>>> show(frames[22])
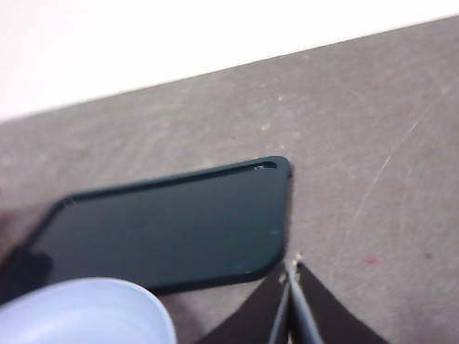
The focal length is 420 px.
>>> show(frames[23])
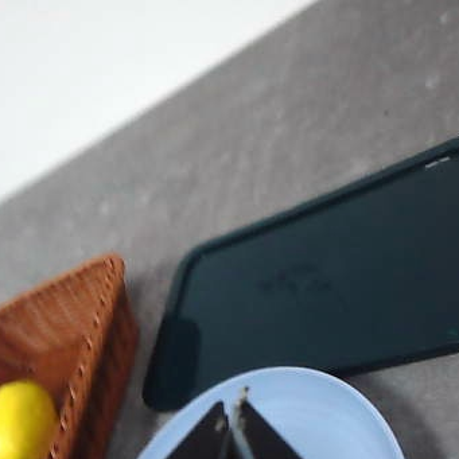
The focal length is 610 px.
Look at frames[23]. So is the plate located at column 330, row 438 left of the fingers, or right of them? Right.
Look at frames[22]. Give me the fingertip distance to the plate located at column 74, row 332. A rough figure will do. Approx. 24 cm.
